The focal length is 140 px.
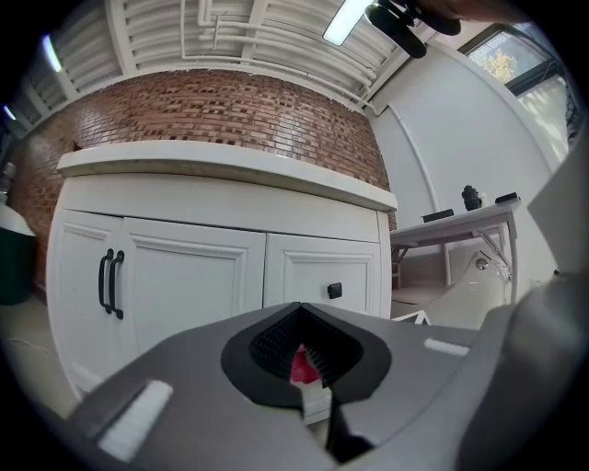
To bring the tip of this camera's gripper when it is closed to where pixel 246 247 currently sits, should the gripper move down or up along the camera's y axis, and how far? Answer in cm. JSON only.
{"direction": "up", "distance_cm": 3.1}

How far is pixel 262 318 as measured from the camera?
0.080 meters

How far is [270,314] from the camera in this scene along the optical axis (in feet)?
0.285

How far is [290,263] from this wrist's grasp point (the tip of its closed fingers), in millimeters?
141

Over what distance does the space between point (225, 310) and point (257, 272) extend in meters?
0.085

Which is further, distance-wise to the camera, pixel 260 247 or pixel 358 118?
pixel 358 118

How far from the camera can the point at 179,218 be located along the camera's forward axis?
0.198 meters

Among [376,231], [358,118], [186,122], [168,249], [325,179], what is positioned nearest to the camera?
[168,249]

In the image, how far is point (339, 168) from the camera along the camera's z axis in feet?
3.159

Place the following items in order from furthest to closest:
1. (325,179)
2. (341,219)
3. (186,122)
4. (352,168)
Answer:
(352,168), (186,122), (341,219), (325,179)

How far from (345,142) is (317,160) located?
44.5cm

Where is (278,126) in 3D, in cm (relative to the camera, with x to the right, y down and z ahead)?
(-11.9, -78.4, 85.1)

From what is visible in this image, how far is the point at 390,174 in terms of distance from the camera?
1144 mm

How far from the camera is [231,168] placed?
212 millimetres

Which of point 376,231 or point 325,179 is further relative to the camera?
point 376,231

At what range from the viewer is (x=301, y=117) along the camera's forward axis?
3.102 feet

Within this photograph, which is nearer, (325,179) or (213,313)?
(213,313)

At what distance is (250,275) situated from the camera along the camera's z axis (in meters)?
0.223

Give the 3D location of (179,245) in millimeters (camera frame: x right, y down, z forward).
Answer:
(-192, 17, 191)

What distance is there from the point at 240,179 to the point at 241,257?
14.3 cm

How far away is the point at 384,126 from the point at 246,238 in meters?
1.883

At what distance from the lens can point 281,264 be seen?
0.800ft

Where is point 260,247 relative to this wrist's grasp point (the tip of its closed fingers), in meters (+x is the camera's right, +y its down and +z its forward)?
(-0.067, -0.030, 0.127)

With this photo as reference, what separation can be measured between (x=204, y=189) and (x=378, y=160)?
1.554 meters

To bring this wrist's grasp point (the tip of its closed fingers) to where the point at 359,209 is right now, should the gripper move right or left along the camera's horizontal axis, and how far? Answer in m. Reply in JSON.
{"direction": "right", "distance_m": 0.157}

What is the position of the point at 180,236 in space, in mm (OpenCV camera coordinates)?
(-190, 3, 194)

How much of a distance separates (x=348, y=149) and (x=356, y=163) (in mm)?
144
